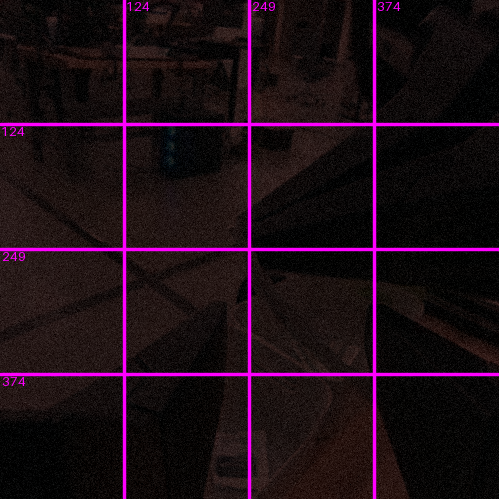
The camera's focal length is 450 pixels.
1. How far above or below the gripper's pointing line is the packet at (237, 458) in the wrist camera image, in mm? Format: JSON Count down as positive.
{"down_mm": 241}
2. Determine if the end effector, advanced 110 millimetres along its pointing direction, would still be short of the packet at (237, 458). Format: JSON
{"answer": true}
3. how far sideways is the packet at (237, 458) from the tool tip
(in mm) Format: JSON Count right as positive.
{"right_mm": -31}
